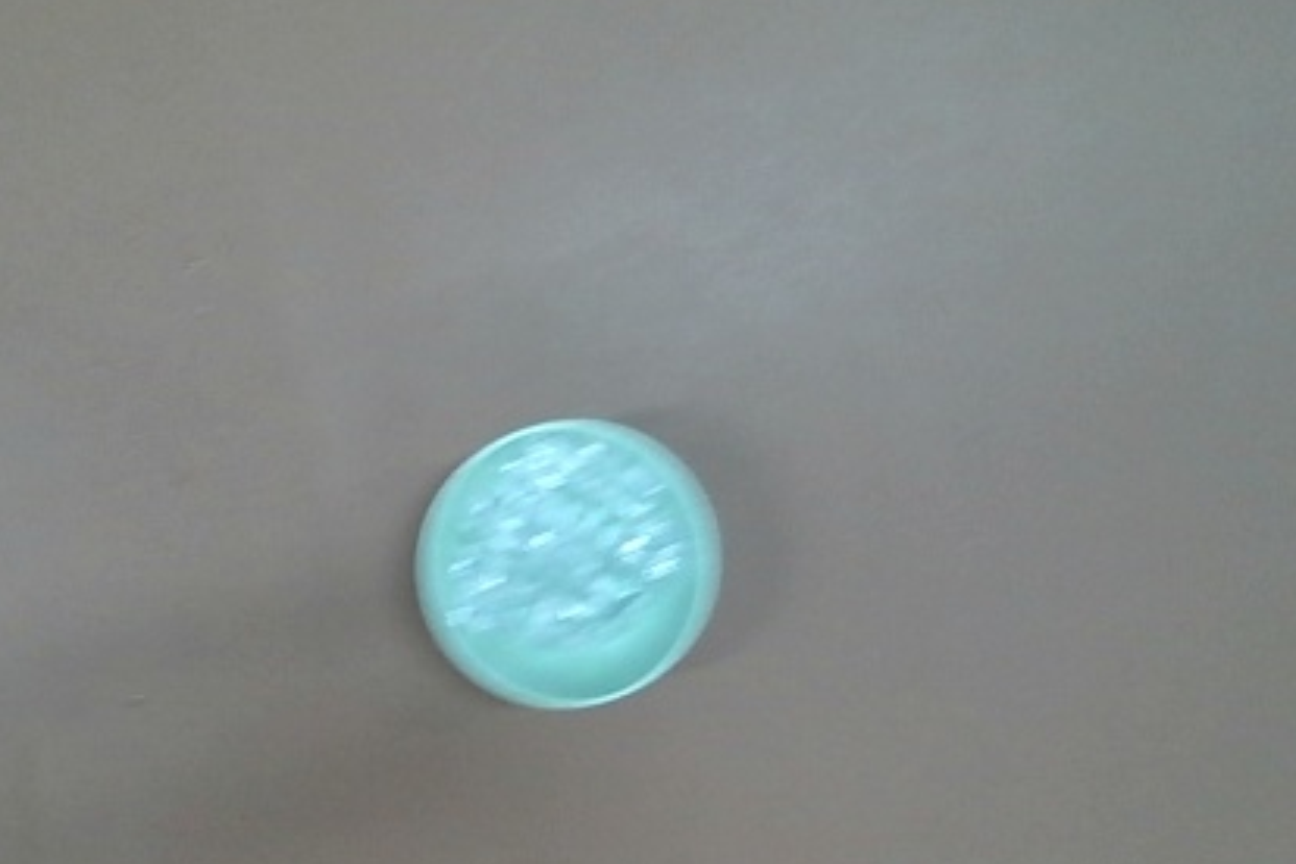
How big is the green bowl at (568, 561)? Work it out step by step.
Physical size ≈ 14.3 cm
Opposite edges: (414, 565), (721, 565)
Size in pixels = 721 - 414 = 307 px
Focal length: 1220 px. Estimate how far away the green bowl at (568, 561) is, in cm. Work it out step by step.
Distance from the camera = focal length * physical size / size in pixels = 1220 * 14.3 / 307 = 56.8 cm
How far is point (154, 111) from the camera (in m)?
0.589
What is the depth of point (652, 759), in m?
0.635
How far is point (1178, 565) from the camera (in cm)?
60.4
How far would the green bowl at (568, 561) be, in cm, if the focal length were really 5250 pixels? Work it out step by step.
Distance from the camera = focal length * physical size / size in pixels = 5250 * 14.3 / 307 = 244.5 cm
